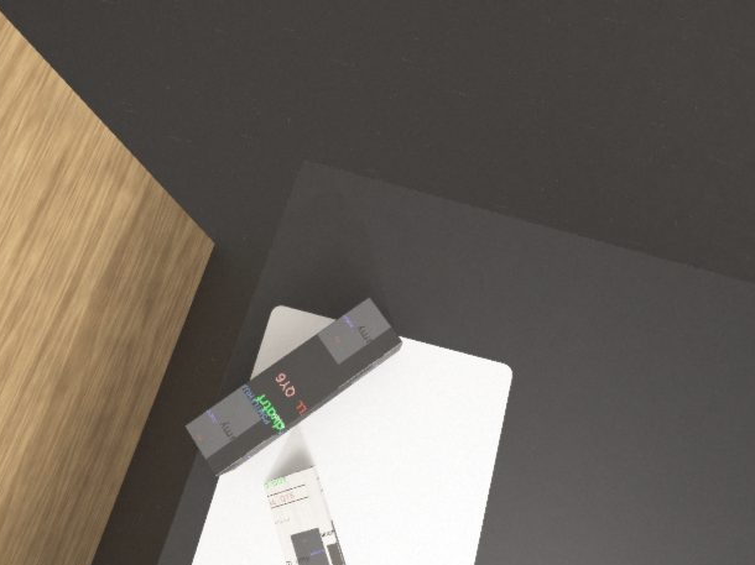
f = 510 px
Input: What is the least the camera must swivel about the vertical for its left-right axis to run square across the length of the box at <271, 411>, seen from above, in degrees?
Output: 52
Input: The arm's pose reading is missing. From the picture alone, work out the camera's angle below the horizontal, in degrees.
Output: 76
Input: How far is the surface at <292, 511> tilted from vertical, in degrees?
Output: 64
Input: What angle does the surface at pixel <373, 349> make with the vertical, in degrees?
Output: 90
